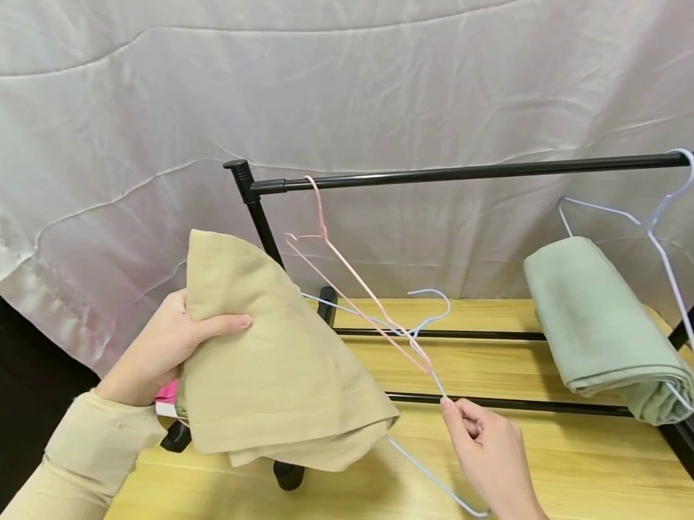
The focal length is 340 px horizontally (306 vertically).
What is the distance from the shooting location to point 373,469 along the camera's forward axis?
20.23 inches

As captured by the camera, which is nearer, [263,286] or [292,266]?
[263,286]

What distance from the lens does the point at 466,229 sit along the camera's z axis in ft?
2.279

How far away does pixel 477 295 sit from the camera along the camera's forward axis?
83.0 centimetres

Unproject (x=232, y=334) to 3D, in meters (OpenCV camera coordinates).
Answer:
(-0.115, 0.083, 0.337)

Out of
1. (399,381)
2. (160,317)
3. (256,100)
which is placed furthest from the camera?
(399,381)

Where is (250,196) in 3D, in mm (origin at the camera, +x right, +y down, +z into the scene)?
(-127, -93, 445)

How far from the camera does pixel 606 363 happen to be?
17.78 inches

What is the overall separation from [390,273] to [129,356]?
22.76 inches

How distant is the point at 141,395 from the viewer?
31.5 centimetres

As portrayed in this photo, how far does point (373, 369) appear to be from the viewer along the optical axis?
763mm

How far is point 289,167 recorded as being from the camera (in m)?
0.627

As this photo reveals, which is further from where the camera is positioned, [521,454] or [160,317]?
[521,454]

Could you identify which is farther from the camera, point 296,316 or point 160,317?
point 296,316

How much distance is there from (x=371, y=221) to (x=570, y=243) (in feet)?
1.089

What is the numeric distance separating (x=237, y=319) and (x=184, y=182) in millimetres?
470

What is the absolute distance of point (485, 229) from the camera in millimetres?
693

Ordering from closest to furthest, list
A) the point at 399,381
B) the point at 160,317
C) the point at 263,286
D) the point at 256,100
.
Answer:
the point at 160,317 < the point at 263,286 < the point at 256,100 < the point at 399,381

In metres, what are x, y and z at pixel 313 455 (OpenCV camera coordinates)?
(-0.035, 0.227, 0.361)

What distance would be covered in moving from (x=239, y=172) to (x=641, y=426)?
726 mm

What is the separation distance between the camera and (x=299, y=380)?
0.347m

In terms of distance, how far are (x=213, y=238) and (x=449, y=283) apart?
0.595m

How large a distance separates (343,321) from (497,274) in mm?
362
